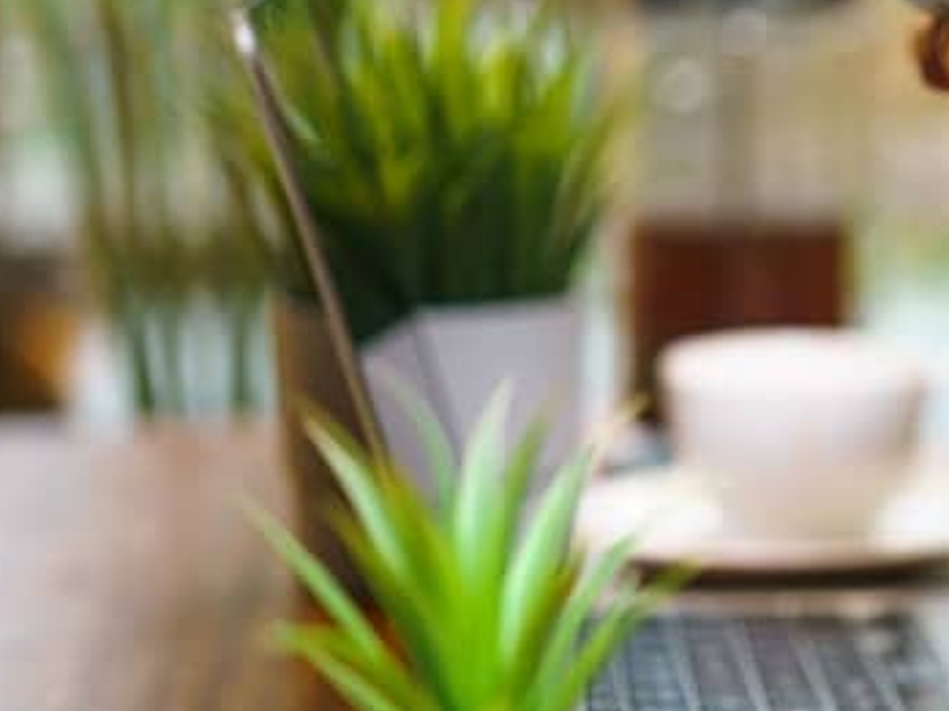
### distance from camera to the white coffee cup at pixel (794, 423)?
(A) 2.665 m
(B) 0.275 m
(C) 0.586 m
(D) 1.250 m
(D) 1.250 m

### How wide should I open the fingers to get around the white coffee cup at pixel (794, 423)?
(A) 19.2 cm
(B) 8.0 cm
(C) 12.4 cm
(B) 8.0 cm

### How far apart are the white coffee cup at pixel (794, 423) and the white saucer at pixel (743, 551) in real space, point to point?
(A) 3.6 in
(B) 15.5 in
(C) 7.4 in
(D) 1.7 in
(D) 1.7 in

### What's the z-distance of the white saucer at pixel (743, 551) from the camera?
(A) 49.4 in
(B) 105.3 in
(A) 49.4 in

